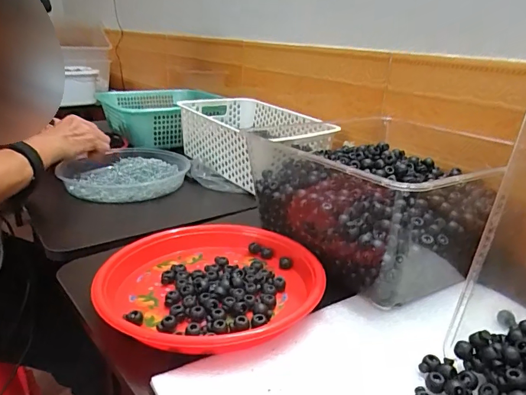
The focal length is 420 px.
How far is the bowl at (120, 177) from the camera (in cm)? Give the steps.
Edge pixels: (54, 173), (187, 173)
True span ≈ 24.9 cm
Span in pixels = 187 - 54 = 133 px
Distance = focal length × true span / span in pixels = 420 × 24.9 / 133 = 78.6 cm
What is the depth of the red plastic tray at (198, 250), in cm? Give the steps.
Edge pixels: (90, 289), (325, 289)
True span ≈ 25.7 cm
Span in pixels = 325 - 90 = 235 px
Distance = focal length × true span / span in pixels = 420 × 25.7 / 235 = 45.9 cm
